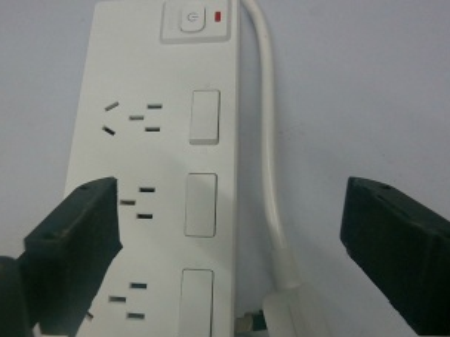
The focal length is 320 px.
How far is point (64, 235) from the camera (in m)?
0.067
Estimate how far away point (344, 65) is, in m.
0.183
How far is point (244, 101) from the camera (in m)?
0.185
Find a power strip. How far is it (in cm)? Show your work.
Pixel: (156, 136)
Edges: (69, 175), (236, 179)
Apparent size = √((236 − 69)² + (179 − 175)²) = 167 px
Actual size ≈ 8.5 cm
Distance from the camera = focal length × actual size / apparent size = 320 × 8.5 / 167 = 16.3 cm
